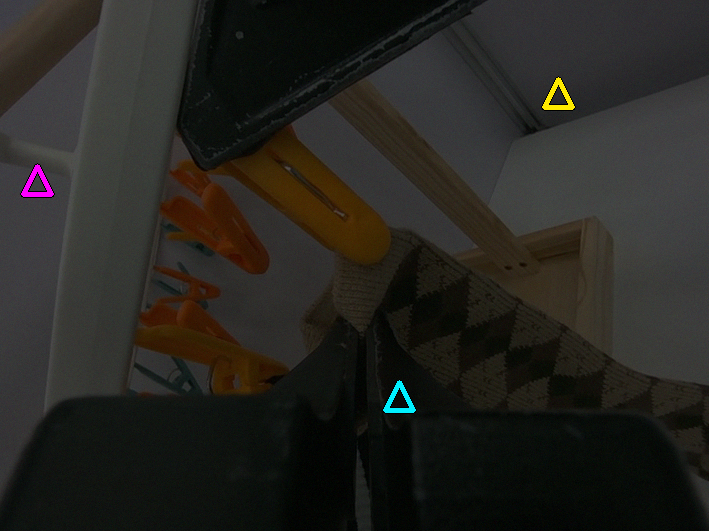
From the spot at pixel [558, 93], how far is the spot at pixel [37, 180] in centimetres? 79.1 cm.
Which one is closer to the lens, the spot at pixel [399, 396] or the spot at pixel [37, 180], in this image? The spot at pixel [399, 396].
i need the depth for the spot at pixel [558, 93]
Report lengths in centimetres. 77.1 cm.
